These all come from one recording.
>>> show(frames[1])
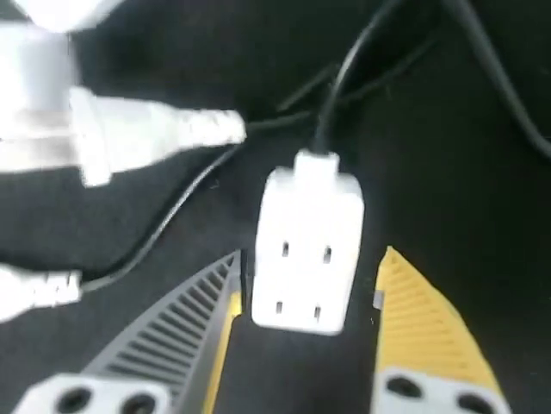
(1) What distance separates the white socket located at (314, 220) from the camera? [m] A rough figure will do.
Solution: 0.10
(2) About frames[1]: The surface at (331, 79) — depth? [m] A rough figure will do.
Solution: 0.11
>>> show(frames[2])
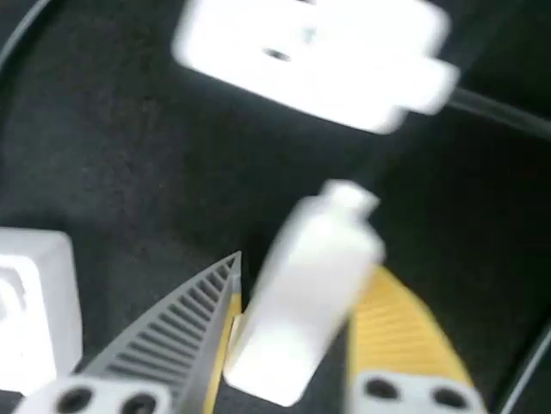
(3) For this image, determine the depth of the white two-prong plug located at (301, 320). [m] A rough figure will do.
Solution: 0.10
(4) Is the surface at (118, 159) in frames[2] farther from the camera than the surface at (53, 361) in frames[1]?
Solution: no
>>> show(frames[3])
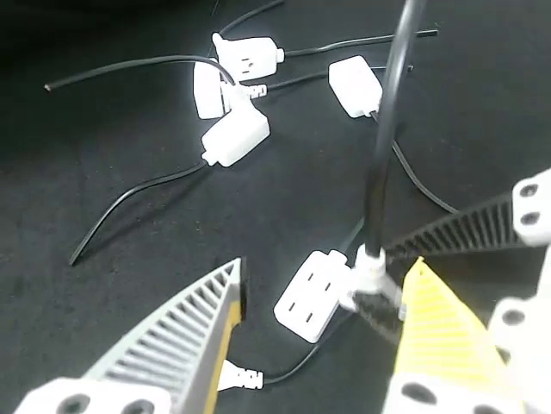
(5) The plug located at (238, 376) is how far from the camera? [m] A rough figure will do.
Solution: 0.22
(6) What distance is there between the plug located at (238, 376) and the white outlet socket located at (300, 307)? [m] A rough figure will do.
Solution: 0.05
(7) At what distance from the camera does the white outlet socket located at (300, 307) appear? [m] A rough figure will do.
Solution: 0.23
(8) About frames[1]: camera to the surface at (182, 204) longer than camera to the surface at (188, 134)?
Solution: yes
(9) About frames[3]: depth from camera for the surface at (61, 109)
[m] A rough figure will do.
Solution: 0.34
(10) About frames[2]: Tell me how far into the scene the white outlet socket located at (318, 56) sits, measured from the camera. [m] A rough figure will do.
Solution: 0.10
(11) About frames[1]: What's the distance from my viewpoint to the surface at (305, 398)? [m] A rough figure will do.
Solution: 0.17
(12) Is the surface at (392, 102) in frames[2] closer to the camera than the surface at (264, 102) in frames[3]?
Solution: yes
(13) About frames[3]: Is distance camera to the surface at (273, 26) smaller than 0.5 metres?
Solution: yes
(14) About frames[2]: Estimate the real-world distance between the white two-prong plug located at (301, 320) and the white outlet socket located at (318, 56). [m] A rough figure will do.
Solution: 0.07
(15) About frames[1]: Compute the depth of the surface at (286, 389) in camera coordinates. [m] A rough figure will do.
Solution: 0.17
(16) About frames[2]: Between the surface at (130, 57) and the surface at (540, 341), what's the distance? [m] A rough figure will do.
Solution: 0.15
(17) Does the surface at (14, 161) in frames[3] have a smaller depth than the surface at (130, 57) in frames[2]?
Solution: no
